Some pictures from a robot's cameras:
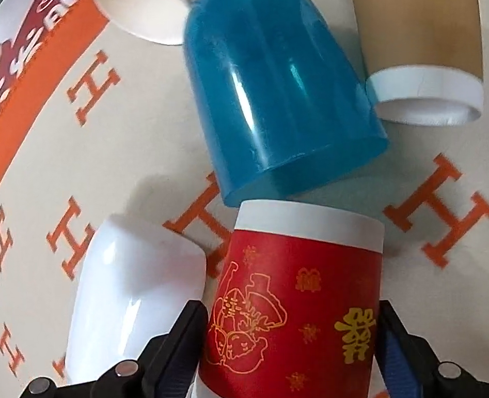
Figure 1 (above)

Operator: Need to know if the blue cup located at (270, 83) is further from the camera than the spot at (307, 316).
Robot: yep
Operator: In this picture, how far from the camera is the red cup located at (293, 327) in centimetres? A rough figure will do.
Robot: 8
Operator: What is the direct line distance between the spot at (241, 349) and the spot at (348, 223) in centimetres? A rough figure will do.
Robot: 5
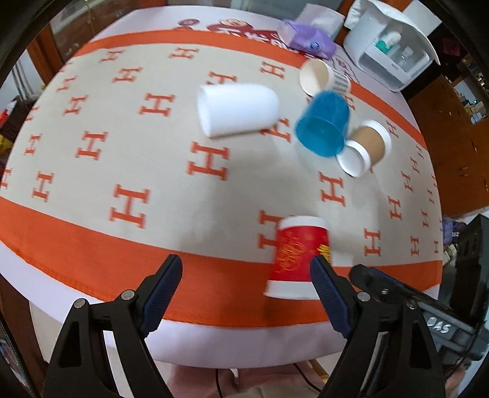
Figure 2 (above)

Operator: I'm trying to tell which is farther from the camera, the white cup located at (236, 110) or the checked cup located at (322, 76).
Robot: checked cup
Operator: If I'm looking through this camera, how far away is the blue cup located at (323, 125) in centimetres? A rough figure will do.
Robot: 21
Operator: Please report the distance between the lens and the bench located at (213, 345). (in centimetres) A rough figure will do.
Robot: 17
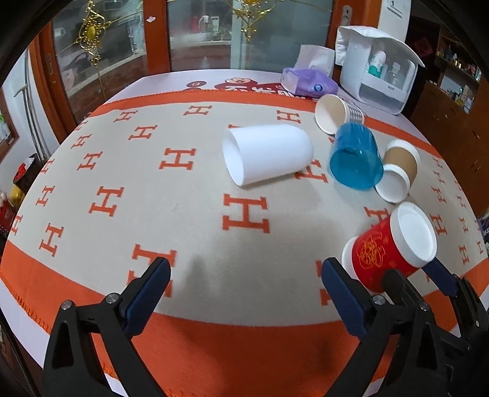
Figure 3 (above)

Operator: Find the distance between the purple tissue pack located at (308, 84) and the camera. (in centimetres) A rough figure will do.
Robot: 39
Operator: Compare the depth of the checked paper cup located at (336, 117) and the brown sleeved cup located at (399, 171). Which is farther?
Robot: checked paper cup
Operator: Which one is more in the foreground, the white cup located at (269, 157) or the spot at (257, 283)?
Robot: spot at (257, 283)
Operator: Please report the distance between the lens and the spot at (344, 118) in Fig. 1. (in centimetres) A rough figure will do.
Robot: 10
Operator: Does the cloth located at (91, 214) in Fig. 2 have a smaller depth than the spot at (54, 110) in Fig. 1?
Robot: yep
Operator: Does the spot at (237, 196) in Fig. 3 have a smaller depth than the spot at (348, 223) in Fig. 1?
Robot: nope
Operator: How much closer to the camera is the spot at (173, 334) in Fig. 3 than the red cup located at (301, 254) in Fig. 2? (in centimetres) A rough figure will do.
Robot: 4
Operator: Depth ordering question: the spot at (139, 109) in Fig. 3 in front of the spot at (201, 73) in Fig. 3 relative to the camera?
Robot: yep
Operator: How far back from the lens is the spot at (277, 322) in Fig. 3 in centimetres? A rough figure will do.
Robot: 13
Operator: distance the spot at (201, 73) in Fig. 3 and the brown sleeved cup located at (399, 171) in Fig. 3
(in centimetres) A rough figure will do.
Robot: 65
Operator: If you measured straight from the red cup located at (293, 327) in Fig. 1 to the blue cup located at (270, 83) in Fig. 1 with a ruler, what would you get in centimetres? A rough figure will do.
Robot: 8
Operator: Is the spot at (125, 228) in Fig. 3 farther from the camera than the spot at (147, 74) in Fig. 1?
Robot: nope
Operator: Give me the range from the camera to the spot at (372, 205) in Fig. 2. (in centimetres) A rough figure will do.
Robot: 26
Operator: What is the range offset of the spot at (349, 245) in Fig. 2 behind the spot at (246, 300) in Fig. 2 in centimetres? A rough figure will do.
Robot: 5
